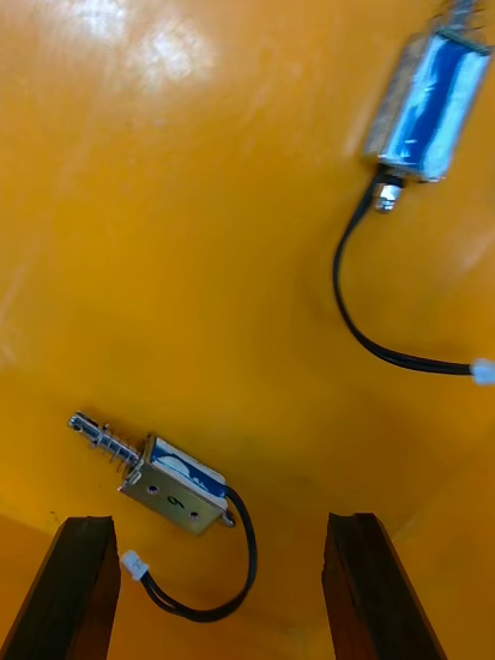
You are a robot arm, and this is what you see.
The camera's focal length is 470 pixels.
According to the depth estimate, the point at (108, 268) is thirteen centimetres from the camera.
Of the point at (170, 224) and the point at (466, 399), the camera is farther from the point at (466, 399).
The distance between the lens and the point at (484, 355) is fifteen centimetres.
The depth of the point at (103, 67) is eleven centimetres.
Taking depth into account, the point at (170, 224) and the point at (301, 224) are three centimetres apart.
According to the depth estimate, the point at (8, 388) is fourteen centimetres from the camera.
